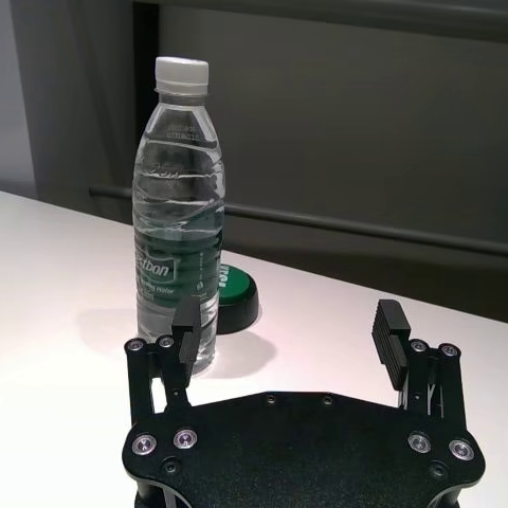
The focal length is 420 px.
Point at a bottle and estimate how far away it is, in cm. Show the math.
Position in the image: (180, 212)
Endpoints: (132, 215), (223, 215)
Size in pixels = 223 − 132 = 91 px
Physical size ≈ 5.8 cm
Depth = focal length × physical size / size in pixels = 420 × 5.8 / 91 = 26.8 cm
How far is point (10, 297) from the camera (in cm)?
38.8
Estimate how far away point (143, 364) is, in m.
0.137
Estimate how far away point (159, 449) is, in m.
0.100
